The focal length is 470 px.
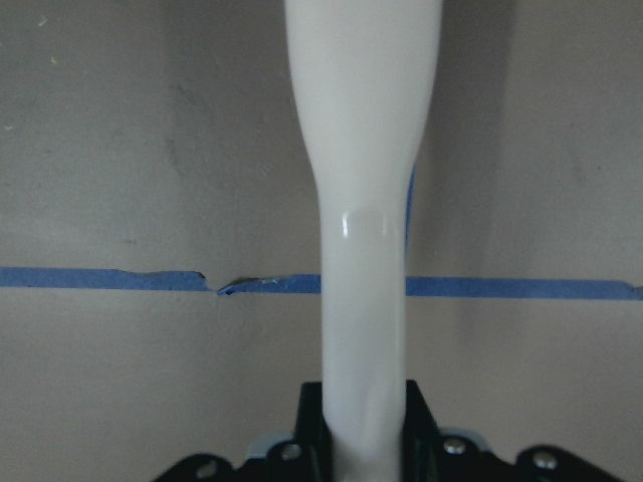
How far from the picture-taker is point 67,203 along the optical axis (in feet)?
0.637

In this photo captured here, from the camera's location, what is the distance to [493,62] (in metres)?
0.171

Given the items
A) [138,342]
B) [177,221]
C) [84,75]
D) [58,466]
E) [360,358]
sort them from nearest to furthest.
[360,358] → [84,75] → [177,221] → [138,342] → [58,466]

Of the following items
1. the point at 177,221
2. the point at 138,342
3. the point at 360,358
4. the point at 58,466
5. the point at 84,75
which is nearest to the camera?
the point at 360,358

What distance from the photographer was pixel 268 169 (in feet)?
0.616

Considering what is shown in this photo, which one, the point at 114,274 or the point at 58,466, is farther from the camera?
the point at 58,466

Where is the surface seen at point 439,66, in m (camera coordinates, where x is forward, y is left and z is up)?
(0.171, -0.043, 0.065)

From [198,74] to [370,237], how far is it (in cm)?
9.6

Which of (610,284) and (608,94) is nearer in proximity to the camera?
(608,94)

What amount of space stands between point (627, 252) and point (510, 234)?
2.08 inches

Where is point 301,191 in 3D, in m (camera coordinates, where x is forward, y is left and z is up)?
(0.191, 0.009, 0.021)

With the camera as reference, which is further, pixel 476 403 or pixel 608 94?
pixel 476 403

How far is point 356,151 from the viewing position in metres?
0.127

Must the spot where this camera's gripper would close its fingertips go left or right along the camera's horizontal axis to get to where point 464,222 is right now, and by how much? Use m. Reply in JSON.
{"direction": "right", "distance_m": 0.047}

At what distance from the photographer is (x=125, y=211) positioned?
195mm

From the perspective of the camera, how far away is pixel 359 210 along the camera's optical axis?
0.129 m

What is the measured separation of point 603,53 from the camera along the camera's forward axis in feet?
0.556

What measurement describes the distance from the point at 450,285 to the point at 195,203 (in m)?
0.116

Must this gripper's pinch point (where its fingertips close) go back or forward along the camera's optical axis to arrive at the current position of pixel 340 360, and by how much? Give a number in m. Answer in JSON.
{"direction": "back", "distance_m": 0.027}

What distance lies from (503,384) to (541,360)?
0.069ft

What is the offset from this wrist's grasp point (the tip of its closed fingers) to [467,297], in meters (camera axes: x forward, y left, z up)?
(0.049, -0.053, 0.033)

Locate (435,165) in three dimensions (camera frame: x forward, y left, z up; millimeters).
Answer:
(186, -45, 31)

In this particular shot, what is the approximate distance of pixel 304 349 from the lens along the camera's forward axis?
222mm

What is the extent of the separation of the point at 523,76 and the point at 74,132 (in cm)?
17.3

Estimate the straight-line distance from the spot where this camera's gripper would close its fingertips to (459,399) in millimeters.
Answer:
94

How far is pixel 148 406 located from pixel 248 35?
0.183 m

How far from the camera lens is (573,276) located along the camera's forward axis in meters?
0.206
